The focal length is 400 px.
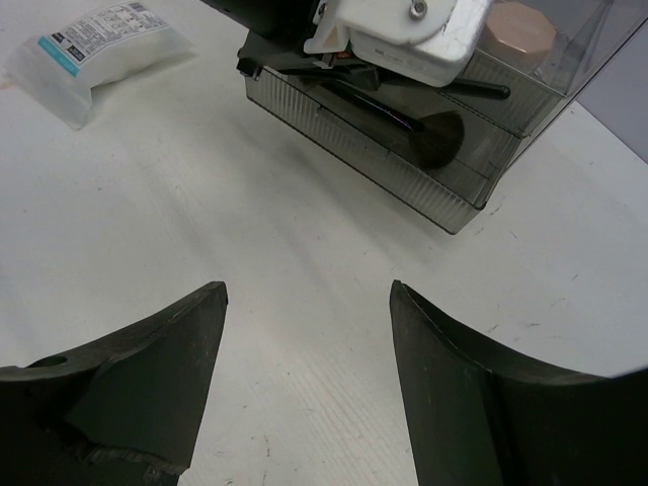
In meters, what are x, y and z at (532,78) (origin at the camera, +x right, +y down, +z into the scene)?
(0.161, -0.132, 0.305)

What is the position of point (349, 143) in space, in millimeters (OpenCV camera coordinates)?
(22, -90, 339)

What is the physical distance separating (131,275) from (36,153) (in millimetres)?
170

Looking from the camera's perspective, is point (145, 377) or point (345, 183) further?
point (345, 183)

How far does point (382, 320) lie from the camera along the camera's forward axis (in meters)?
0.366

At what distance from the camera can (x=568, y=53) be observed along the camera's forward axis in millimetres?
320

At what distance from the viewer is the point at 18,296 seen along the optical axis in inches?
13.10

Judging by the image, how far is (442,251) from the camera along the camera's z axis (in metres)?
0.404

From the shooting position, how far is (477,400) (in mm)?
70

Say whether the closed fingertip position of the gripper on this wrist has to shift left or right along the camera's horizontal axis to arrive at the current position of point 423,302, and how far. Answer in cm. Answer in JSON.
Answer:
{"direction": "right", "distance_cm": 3.7}

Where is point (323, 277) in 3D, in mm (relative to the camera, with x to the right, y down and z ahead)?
(-1, 27, 376)

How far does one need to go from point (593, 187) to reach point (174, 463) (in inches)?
20.78

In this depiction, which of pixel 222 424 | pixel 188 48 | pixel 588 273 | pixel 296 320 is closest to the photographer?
pixel 222 424

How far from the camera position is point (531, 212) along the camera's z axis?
1.442 feet

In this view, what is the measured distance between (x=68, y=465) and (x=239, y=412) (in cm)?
27.4

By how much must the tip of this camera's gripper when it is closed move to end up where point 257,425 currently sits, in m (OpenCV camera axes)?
(-0.047, 0.125, 0.166)

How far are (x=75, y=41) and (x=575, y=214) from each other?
568 millimetres

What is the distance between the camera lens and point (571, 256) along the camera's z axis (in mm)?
422

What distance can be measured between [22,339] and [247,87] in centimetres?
28.9

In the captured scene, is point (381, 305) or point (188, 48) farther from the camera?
point (188, 48)

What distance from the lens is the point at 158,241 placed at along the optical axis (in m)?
0.369

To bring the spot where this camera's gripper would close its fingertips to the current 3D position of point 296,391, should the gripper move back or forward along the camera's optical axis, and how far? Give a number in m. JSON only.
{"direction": "forward", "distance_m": 0.181}

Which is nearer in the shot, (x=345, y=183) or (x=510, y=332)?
(x=510, y=332)

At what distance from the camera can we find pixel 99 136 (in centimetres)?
40.9

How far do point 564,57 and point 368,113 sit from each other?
0.174 m

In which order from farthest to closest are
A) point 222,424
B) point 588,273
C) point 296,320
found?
point 588,273 → point 296,320 → point 222,424

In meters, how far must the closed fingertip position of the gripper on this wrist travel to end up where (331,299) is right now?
0.221
